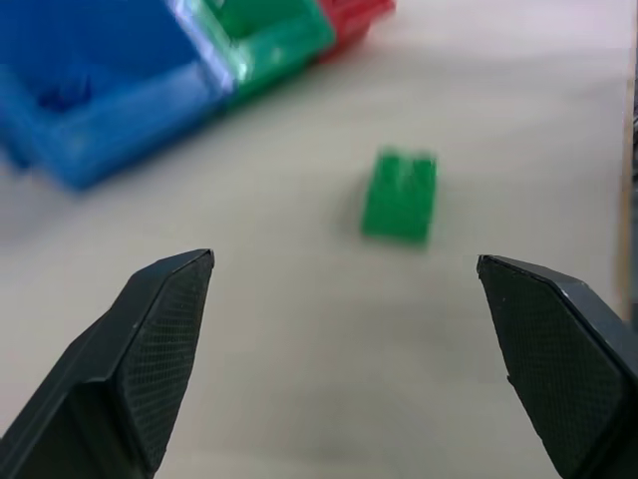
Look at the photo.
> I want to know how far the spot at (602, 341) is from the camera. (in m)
0.061 m
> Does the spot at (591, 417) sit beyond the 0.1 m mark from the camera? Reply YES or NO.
NO
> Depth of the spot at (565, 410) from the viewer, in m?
0.067 m
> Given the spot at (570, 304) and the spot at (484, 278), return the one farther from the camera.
The spot at (484, 278)
